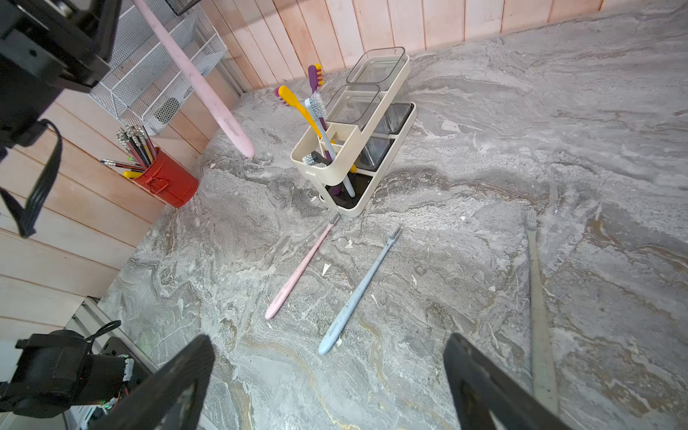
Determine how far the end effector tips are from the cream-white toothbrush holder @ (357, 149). 11 in
